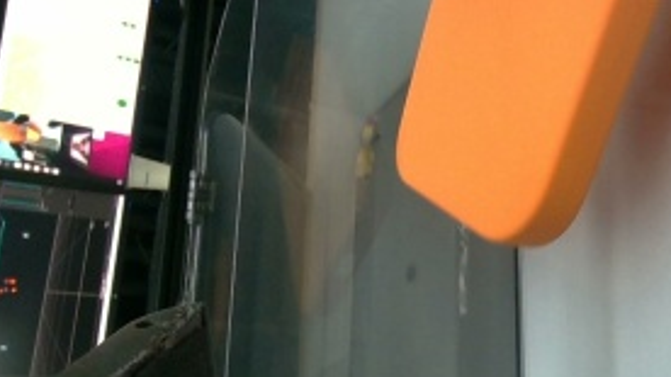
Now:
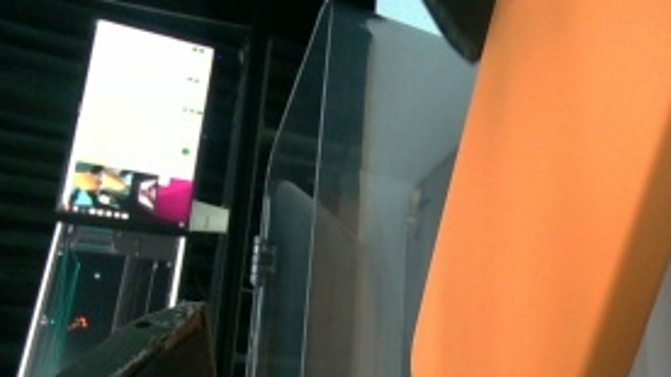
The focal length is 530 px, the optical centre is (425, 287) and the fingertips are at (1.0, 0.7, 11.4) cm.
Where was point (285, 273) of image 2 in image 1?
[225, 213]
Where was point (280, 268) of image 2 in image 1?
[220, 207]
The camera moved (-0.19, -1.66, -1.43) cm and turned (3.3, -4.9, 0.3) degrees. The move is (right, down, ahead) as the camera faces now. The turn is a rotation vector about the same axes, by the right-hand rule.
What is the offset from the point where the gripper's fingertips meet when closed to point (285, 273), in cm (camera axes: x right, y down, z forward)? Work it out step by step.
Same point in image 1: (225, 213)
Lens distortion: small
Corrected for the turn = (225, 213) rotated by (-3.3, 4.9, -0.3) degrees = (276, 246)
Parallax in y = 246 - 273 = -27 px
Pixels from centre = 246 - 287 = -41 px
Depth = (focal length * move down - pixels from centre * move ahead) / parallax = (530 * (-1.66) - (-41) * (-1.43)) / (-27) = (-879.8 - 58.63) / (-27) = -938.43 / (-27) = 34.8 cm
Right of the camera = (x - centre x) * depth / focal length = (285 - 425) * 34.8 / 530 = -9.2 cm
Down from the camera = (y - centre y) * depth / focal length = (273 - 287) * 34.8 / 530 = -0.9 cm
Offset = (right, down, depth) - fingertips = (-9.2, -0.9, 34.8) - (1.0, 0.7, 11.4) = (-10.2, -1.6, 23.4) cm
Would closing now pinch that exact spot? no
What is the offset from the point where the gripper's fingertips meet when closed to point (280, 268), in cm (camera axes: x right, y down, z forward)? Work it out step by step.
Same point in image 1: (220, 207)
Lens distortion: small
Corrected for the turn = (220, 207) rotated by (-3.3, 4.9, -0.3) degrees = (271, 241)
Parallax in y = 241 - 268 = -27 px
Pixels from centre = 241 - 287 = -46 px
Depth = (focal length * move down - pixels from centre * move ahead) / parallax = (530 * (-1.66) - (-46) * (-1.43)) / (-27) = (-879.8 - 65.78) / (-27) = -945.58 / (-27) = 35.0 cm
Right of the camera = (x - centre x) * depth / focal length = (280 - 425) * 35.0 / 530 = -9.6 cm
Down from the camera = (y - centre y) * depth / focal length = (268 - 287) * 35.0 / 530 = -1.3 cm
Offset = (right, down, depth) - fingertips = (-9.6, -1.3, 35.0) - (1.0, 0.7, 11.4) = (-10.6, -2.0, 23.6) cm
Would closing now pinch that exact spot? no
